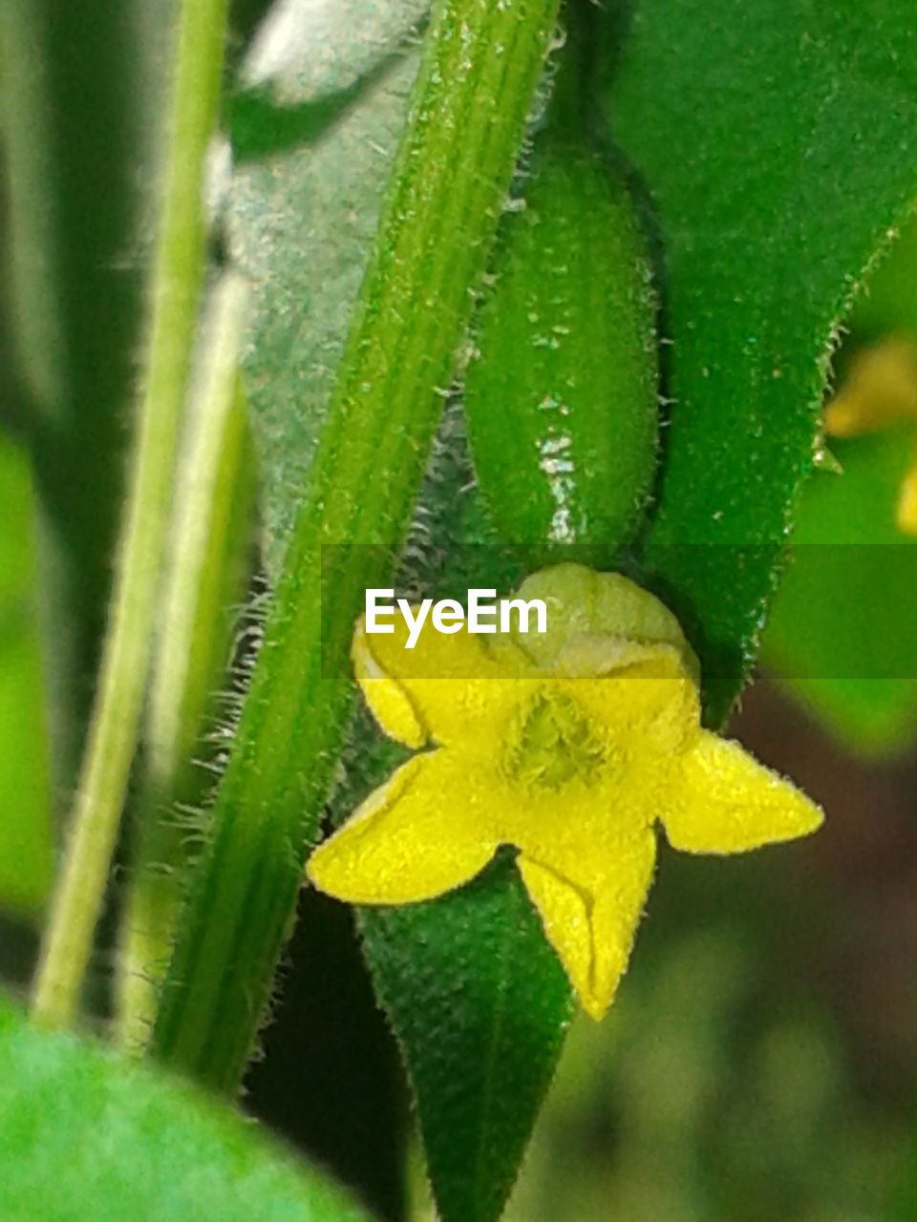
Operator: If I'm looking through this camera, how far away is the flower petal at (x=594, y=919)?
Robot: ~6.9in
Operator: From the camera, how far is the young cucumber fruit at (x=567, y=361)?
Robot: ~7.0in
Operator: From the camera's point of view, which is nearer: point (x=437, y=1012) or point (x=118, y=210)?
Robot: Point (x=437, y=1012)
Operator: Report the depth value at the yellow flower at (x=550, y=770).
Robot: ~7.1in
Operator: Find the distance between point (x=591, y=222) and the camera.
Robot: ~7.0in
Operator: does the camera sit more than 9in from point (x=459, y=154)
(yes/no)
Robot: No
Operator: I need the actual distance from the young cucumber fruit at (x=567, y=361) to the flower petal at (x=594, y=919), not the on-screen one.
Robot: ~1.4in
